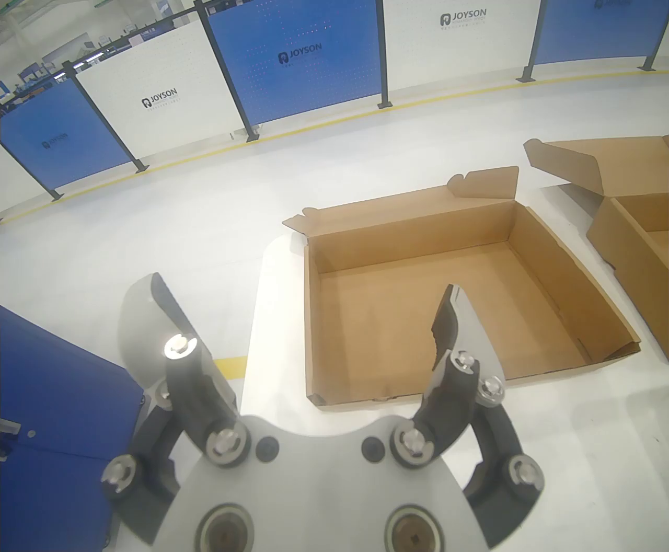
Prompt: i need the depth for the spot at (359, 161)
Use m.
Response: Approx. 2.14 m.

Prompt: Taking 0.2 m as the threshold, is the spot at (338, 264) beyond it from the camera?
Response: Yes.

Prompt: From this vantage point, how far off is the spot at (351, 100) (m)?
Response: Approx. 2.76 m.

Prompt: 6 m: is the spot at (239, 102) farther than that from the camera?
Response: No.

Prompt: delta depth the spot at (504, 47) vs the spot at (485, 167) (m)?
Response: Approx. 0.59 m.

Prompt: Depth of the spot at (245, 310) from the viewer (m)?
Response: Approx. 1.43 m.

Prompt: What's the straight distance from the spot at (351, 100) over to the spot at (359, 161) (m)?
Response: Approx. 1.18 m.

